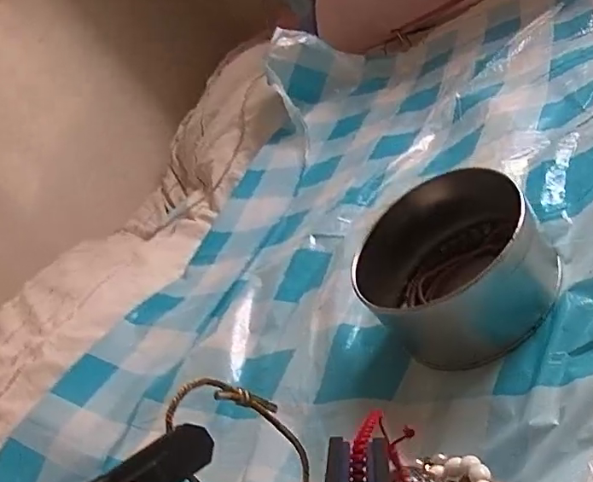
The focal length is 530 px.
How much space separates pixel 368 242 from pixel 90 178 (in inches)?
30.81

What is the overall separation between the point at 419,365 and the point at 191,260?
0.40m

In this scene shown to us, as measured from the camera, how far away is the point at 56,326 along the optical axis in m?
0.53

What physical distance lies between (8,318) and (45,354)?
164 millimetres

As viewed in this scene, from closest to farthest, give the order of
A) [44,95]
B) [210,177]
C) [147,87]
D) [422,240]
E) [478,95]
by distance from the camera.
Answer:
[422,240] → [478,95] → [210,177] → [44,95] → [147,87]

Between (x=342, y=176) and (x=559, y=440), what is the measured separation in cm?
44.9

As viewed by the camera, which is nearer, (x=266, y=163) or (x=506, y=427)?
(x=506, y=427)

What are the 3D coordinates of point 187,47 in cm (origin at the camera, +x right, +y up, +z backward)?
(-26.4, 46.4, -117.4)

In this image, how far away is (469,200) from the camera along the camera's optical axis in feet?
0.91

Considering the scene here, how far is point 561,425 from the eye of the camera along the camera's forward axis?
174 mm

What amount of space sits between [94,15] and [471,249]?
1.07 metres

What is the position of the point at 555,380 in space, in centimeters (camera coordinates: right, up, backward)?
(10.7, -5.6, -19.2)

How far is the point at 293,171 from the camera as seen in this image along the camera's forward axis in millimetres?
659

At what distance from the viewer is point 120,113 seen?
1012 millimetres

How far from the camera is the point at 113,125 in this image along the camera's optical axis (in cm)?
99.5

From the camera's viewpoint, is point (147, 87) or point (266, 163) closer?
point (266, 163)

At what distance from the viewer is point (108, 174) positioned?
957 millimetres

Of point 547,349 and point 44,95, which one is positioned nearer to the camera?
point 547,349

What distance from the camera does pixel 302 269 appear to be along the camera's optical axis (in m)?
0.44

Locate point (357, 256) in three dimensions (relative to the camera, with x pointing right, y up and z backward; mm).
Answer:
(33, -8, -284)

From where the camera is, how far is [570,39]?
46.1 centimetres

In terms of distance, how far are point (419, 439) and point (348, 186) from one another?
360 mm

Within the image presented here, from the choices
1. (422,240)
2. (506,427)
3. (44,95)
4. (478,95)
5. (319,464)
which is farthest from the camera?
(44,95)
